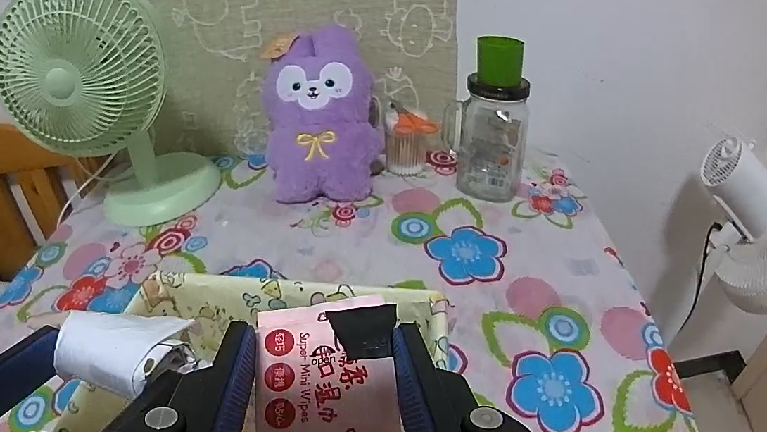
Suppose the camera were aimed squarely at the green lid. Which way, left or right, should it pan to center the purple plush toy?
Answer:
left
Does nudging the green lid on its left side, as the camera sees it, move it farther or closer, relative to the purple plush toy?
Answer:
farther
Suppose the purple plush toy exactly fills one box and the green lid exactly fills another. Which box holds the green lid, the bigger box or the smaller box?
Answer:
the smaller box
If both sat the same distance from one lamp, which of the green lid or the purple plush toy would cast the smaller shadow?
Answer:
the green lid
